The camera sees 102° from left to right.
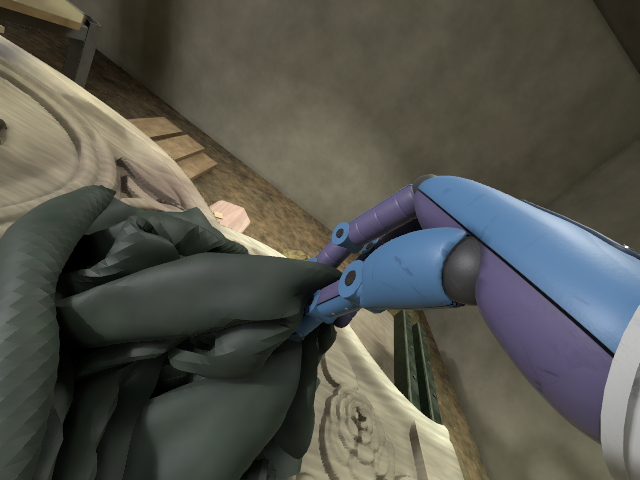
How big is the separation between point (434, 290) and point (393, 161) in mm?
2667

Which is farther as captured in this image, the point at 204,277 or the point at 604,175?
the point at 604,175

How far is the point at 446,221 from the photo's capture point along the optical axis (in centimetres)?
9.4

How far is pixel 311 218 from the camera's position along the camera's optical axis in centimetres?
281.3

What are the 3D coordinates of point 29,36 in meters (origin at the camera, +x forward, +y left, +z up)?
(1.768, 1.980, 1.387)

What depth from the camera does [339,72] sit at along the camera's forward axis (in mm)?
2226

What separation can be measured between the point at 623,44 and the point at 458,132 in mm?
1242

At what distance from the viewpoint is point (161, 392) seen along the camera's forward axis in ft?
0.554

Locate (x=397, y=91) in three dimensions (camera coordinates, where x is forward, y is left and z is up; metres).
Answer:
(2.261, -0.676, 1.295)

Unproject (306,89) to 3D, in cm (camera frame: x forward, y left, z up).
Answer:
(230.3, 12.0, 133.7)

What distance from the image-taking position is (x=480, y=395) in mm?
2068

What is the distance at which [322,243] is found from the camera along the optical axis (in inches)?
100.68

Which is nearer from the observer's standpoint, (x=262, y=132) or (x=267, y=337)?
(x=267, y=337)

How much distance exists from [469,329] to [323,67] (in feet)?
8.973

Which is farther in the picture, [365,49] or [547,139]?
[547,139]

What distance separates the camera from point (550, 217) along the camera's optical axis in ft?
0.237

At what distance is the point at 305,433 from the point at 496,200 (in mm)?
191

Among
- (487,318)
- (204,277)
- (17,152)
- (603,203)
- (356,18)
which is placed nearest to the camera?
(487,318)

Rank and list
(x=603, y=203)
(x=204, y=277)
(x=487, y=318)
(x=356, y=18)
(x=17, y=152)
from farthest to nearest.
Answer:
(x=603, y=203), (x=356, y=18), (x=17, y=152), (x=204, y=277), (x=487, y=318)

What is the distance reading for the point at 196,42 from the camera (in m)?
2.198

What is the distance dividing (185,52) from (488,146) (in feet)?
9.303

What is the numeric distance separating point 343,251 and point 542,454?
2.371 metres

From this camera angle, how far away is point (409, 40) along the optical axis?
2.090 metres
